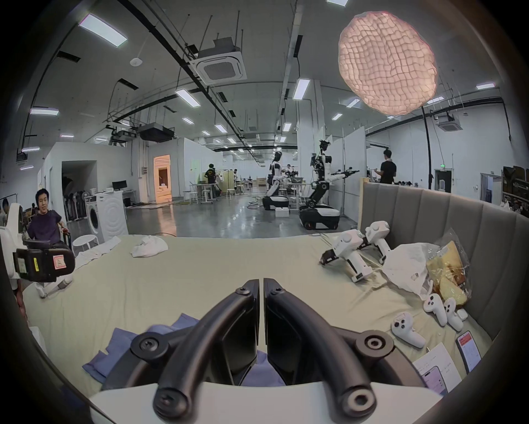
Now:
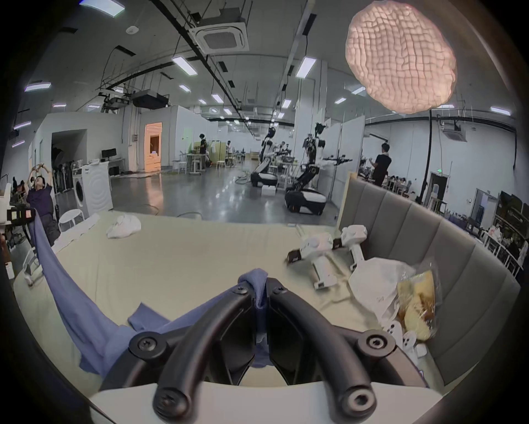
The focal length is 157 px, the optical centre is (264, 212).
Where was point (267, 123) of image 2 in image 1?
[270, 149]
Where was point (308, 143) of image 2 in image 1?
[316, 160]
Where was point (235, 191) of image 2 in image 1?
[246, 218]
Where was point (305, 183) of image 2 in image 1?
[317, 200]
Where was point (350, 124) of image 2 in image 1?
[351, 137]
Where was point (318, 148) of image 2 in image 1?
[326, 164]
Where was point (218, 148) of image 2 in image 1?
[226, 176]
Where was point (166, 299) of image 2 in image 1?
[208, 309]
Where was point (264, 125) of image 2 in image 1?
[268, 150]
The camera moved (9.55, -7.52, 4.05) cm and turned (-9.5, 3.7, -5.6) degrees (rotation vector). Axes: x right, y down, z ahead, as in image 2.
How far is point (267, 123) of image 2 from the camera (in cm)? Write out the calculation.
Match in image 1: (270, 149)
Lens distortion: too large to triangulate
Depth ≈ 634.5 cm
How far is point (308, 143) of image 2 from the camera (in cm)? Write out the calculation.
Match in image 1: (316, 160)
Lens distortion: too large to triangulate
Depth ≈ 233.7 cm
